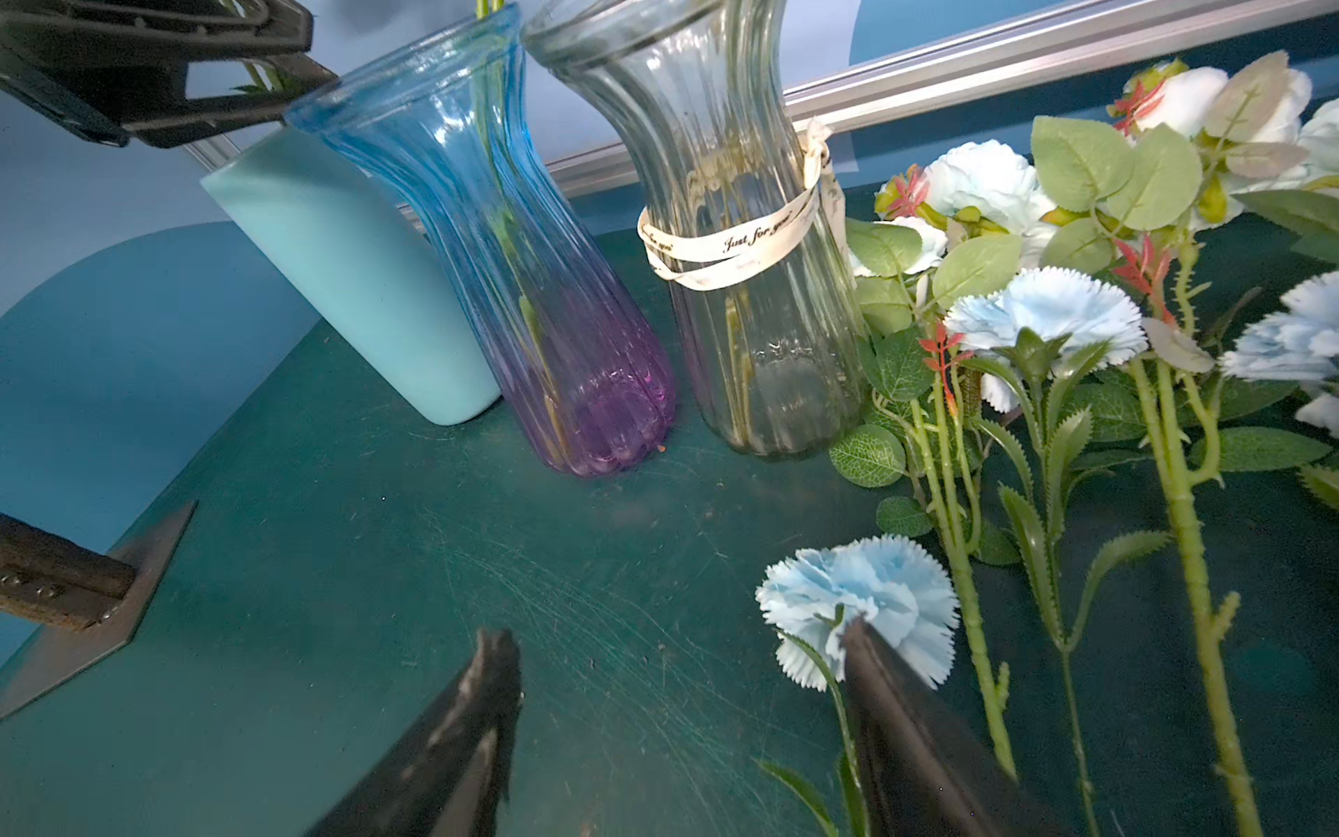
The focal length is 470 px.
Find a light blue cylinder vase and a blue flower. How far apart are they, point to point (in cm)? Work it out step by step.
Light blue cylinder vase: pixel (300, 199), depth ≈ 28.7 cm
Blue flower: pixel (881, 577), depth ≈ 17.4 cm
Offset across the image ≈ 35.2 cm
Depth offset = 28.7 - 17.4 = 11.3 cm
Total distance = √(offset across the image² + depth offset²) = √(35.2² + 11.3²) = 37.0 cm
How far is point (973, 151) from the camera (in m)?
0.267
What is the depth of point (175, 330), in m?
0.606
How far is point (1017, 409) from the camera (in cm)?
23.6
